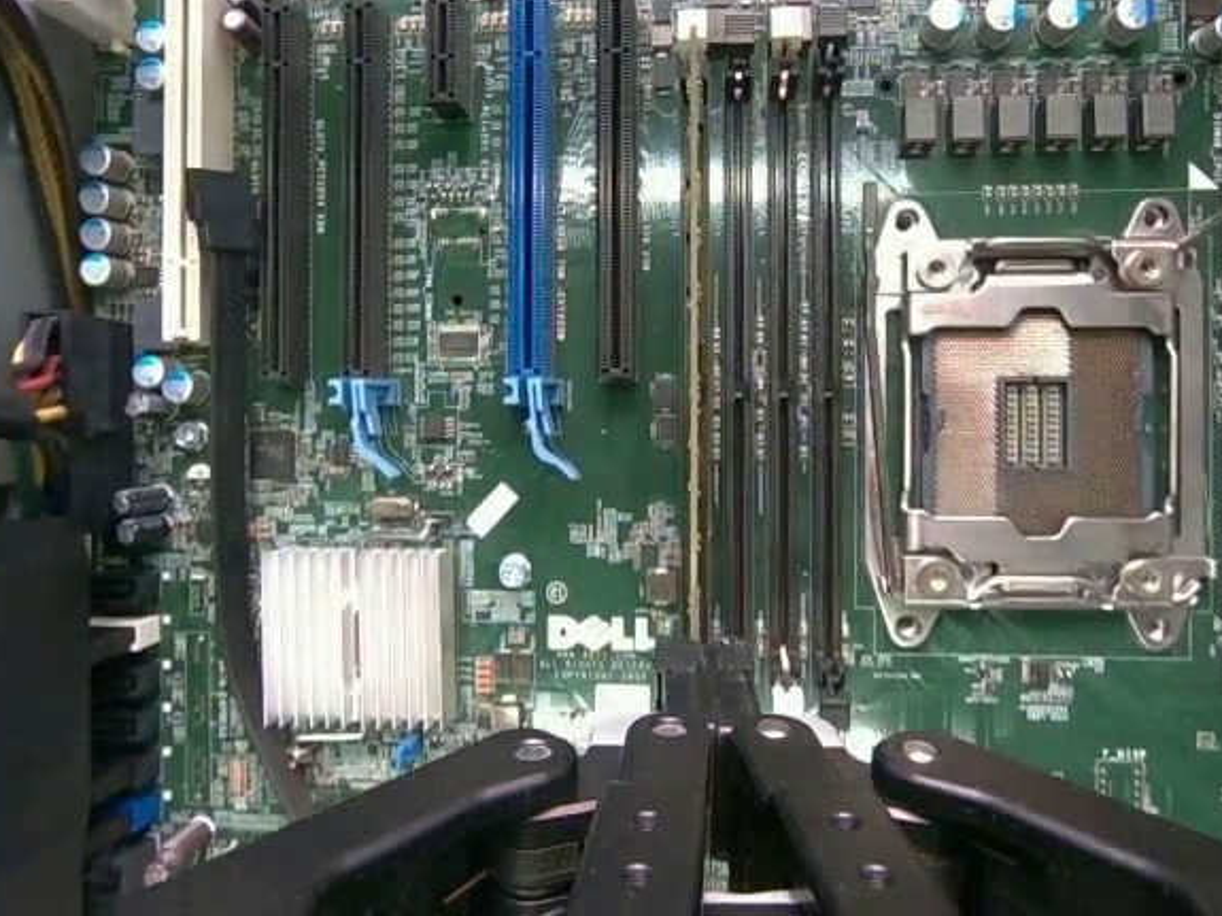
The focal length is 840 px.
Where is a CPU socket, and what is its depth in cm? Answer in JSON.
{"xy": [1038, 368], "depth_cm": 19.0}
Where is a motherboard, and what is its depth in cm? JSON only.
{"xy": [744, 268], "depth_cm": 19.6}
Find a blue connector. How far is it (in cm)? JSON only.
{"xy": [532, 389], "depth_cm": 18.7}
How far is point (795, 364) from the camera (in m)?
0.194
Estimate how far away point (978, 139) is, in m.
0.188
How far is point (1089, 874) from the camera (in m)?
0.082
